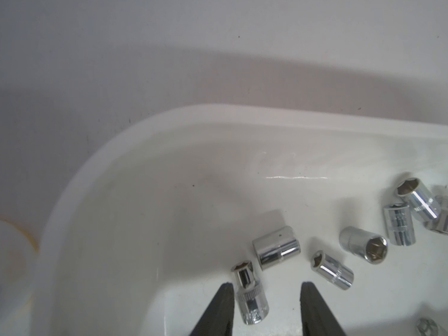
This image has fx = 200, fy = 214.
### What's the horizontal offset of the small socket at (250,295) from the tool tip in this view in centimeters?
Left: 0.2 centimetres.

### In its own camera frame, must the tool tip rise or drop to point straight at the small socket at (250,295)?
Down.

### How far ahead of the fingertips is the small socket at (250,295), measured along the gripper's pointing direction in centimeters?
1.8 centimetres.

